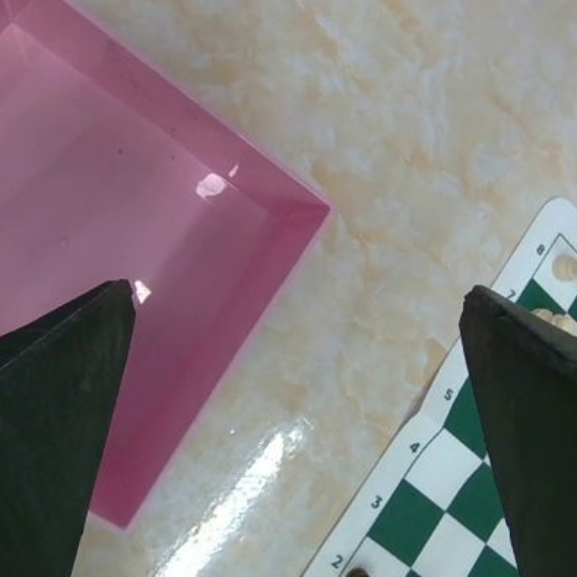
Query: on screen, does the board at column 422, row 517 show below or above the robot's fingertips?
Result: below
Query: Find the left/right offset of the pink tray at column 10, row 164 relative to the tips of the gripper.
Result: left: 13.1cm
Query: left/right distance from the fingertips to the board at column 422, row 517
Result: right: 7.6cm
